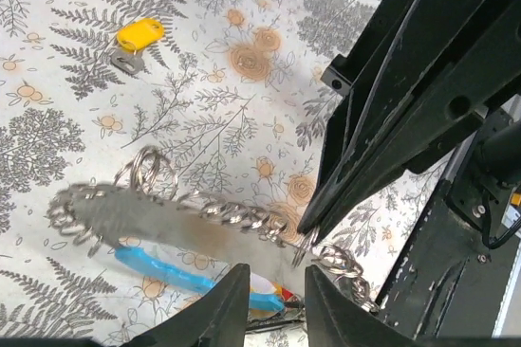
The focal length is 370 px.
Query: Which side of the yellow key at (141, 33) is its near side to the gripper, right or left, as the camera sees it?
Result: right
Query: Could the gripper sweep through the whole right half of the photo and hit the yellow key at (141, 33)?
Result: no
